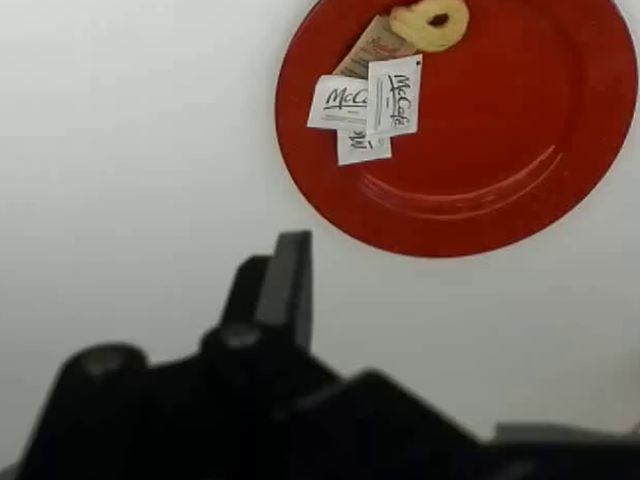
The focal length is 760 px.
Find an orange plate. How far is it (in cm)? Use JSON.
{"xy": [527, 92], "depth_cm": 56.9}
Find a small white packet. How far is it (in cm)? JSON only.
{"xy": [394, 75], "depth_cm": 55.1}
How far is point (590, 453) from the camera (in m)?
0.094
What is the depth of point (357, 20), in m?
0.522
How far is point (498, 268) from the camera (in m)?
0.662
